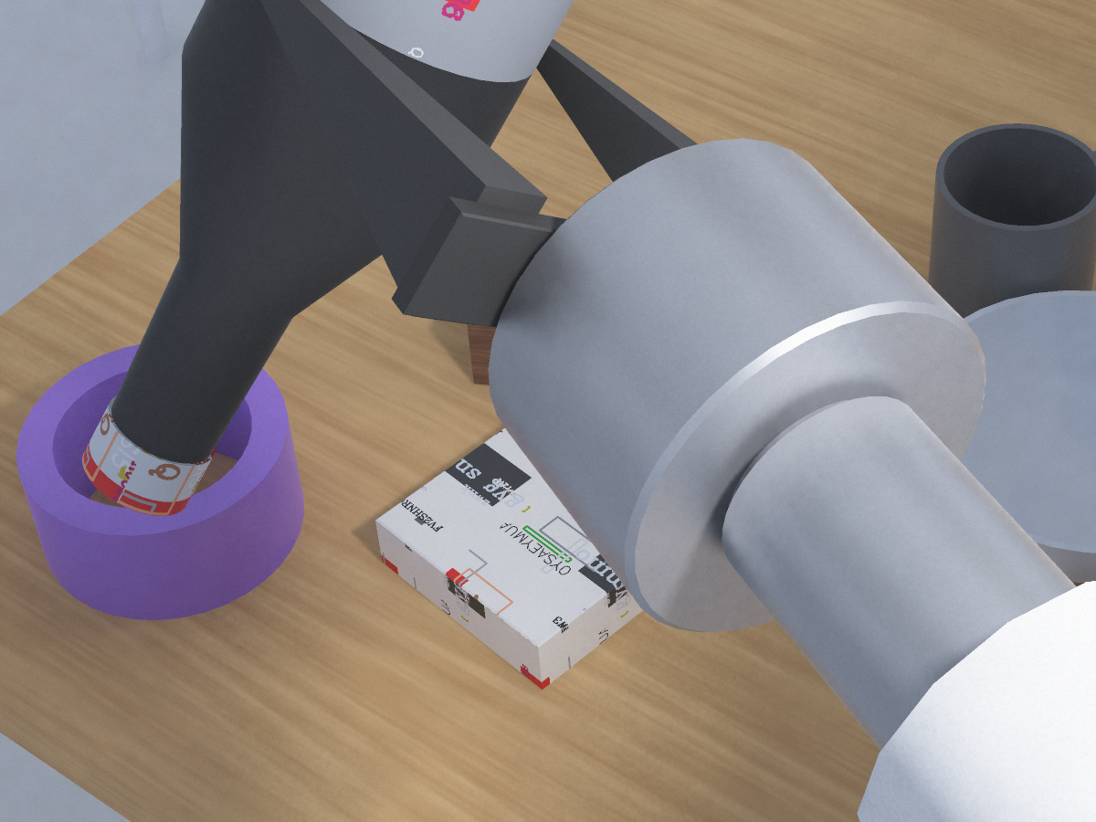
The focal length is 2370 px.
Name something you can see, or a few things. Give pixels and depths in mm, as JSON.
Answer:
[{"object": "box", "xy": [507, 562], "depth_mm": 874}]

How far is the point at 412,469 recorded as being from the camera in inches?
37.23

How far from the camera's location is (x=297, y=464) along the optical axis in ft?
3.03

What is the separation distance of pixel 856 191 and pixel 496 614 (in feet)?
0.98

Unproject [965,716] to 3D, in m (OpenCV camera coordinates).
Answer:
(0.067, 0.049, 0.380)

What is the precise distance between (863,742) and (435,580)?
0.17m

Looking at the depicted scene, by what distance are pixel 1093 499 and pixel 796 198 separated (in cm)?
49.1

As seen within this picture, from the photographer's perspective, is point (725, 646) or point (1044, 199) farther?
point (1044, 199)

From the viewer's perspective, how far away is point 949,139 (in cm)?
107.1

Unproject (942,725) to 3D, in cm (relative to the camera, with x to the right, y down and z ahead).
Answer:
(6.4, 5.1, 38.2)

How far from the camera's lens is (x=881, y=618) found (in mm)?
408

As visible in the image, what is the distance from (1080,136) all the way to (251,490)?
0.43 meters

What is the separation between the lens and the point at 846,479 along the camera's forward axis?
42.3 cm

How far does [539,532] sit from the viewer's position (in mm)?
883

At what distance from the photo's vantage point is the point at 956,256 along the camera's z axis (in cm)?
92.9

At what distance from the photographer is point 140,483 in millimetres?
605

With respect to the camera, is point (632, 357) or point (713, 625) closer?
point (632, 357)
